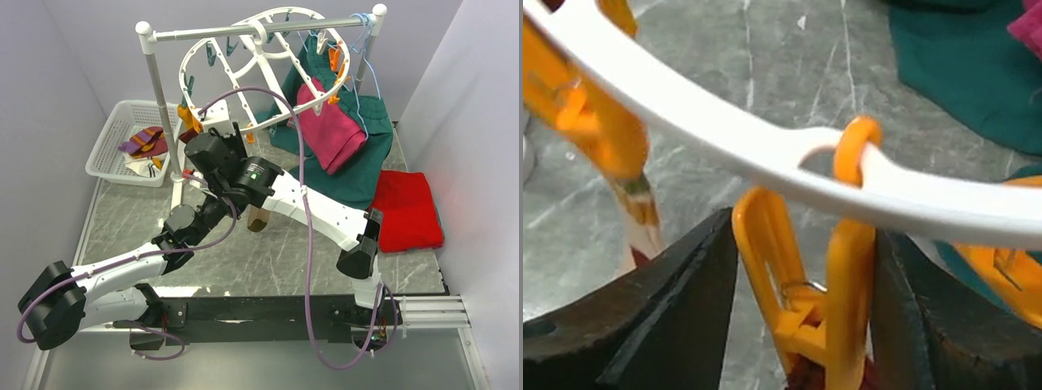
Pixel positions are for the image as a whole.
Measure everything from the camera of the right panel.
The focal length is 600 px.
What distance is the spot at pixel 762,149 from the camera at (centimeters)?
The spot at pixel 762,149 sits about 9.8 centimeters away.
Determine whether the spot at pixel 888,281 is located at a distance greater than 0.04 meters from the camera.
yep
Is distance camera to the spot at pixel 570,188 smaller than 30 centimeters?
nope
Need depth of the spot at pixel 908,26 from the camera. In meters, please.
Roughly 0.595 meters.
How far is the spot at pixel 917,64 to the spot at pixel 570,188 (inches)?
That's roughly 13.3 inches.
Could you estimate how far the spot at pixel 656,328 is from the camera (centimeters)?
Looks like 8.3 centimeters.
